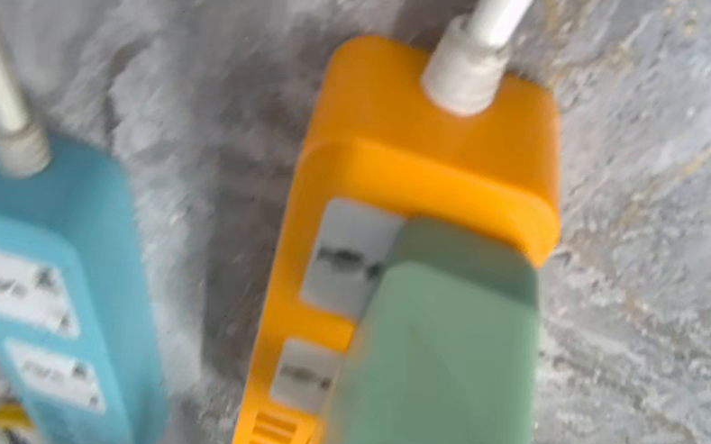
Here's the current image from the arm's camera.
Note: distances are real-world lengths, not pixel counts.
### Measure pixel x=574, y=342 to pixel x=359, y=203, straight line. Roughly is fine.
94mm

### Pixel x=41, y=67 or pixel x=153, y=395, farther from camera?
pixel x=153, y=395

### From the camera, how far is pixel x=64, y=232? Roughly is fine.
145mm

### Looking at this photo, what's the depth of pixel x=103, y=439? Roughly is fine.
231mm

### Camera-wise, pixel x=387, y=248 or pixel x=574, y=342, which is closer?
pixel x=387, y=248

